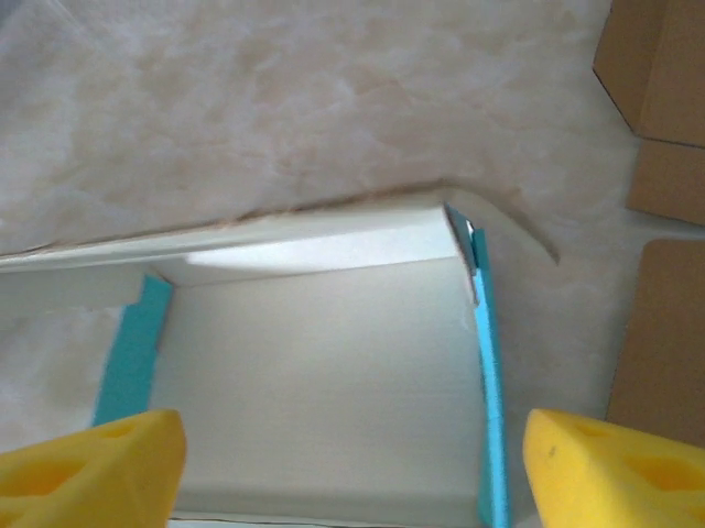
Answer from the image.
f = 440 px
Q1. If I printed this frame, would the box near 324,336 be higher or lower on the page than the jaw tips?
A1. Higher

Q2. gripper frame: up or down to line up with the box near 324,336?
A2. down

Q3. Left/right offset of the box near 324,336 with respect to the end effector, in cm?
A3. left by 1.6

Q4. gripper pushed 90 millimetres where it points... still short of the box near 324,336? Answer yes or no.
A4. Yes

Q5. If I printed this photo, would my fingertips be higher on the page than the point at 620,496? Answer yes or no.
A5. Yes

